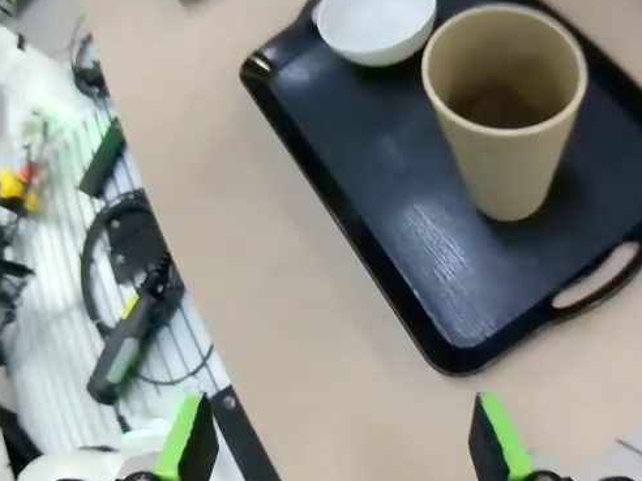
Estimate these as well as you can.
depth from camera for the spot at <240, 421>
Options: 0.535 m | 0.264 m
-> 0.535 m
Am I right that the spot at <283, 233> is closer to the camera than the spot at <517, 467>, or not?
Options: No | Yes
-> No
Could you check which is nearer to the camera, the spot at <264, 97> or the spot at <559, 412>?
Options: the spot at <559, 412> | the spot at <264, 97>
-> the spot at <559, 412>
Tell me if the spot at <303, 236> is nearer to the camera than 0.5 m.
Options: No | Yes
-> Yes
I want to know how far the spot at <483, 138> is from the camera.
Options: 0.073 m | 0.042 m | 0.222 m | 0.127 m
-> 0.222 m
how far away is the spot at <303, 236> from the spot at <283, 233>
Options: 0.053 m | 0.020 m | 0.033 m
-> 0.020 m
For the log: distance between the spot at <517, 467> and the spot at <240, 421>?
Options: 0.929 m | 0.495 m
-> 0.495 m
